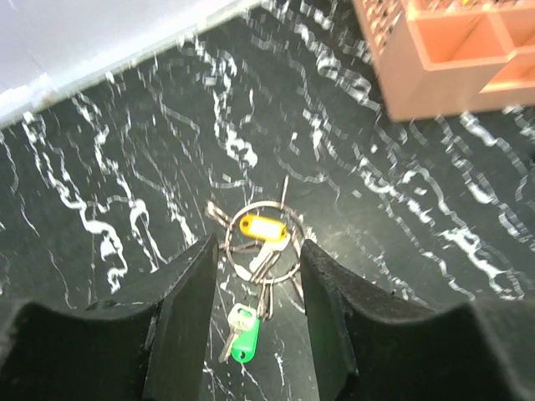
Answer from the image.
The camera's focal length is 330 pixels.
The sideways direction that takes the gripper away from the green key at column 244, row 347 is right.
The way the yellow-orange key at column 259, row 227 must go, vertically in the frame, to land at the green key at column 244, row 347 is down.
